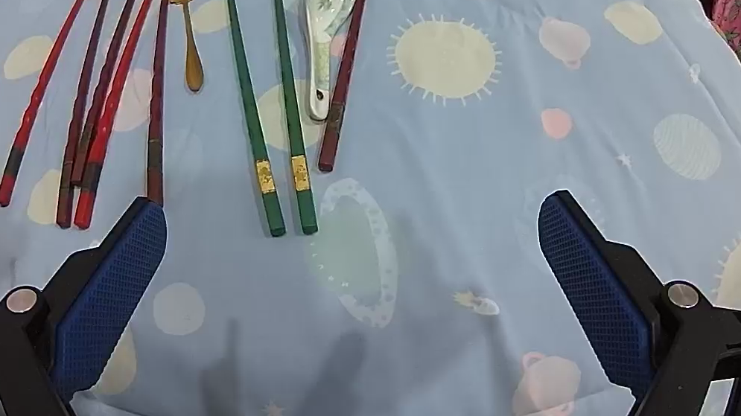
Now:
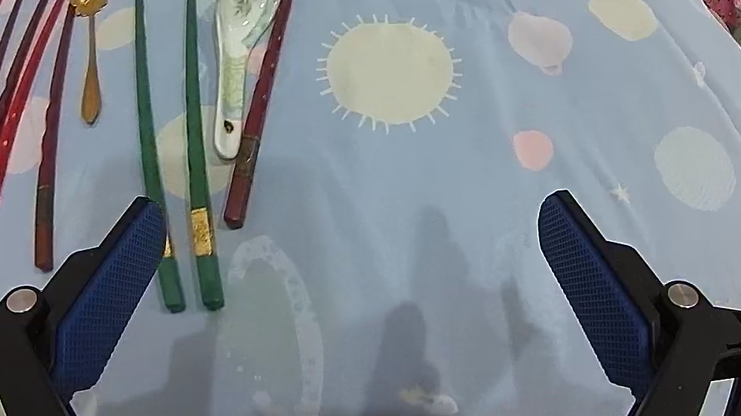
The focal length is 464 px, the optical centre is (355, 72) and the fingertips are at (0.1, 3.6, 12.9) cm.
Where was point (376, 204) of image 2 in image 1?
[436, 157]
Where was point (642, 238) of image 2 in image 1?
[639, 196]
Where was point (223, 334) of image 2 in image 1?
[316, 252]
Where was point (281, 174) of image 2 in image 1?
[362, 131]
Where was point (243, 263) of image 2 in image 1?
[332, 198]
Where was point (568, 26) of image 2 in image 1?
[587, 30]
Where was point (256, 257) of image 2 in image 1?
[343, 194]
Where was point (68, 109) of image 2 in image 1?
[171, 79]
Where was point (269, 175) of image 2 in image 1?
[353, 132]
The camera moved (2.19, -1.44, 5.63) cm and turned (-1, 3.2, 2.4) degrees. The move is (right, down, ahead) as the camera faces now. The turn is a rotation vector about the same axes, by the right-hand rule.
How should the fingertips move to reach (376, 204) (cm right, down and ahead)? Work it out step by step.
Match in image 1: (436, 157)
Lens distortion: small
Corrected for the turn = (436, 157) rotated by (1, -3.2, -2.4) degrees = (413, 145)
Parallax in y = 145 - 204 = -59 px
Pixels from centre = 145 - 72 = 73 px
Depth = (focal length · move down - pixels from centre · move ahead) / parallax = (464 · (-1.44) - 73 · 5.63) / (-59) = (-668.16 - 410.99) / (-59) = -1079.15 / (-59) = 18.3 cm
Right of the camera ≈ 0.8 cm
Down from the camera ≈ 5.4 cm
Offset = (right, down, depth) - fingertips = (0.8, 5.4, 18.3) - (0.1, 3.6, 12.9) = (0.7, 1.8, 5.4) cm
Would the fingertips close on that exact spot? no
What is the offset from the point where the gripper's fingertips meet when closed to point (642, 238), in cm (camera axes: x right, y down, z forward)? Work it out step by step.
Match in image 1: (639, 196)
Lens distortion: too large to triangulate
Depth ≈ 15.6 cm
Right of the camera ≈ 11.9 cm
Down from the camera ≈ 6.9 cm
Offset = (right, down, depth) - fingertips = (11.9, 6.9, 15.6) - (0.1, 3.6, 12.9) = (11.8, 3.3, 2.7) cm
Would the fingertips close on that exact spot? no
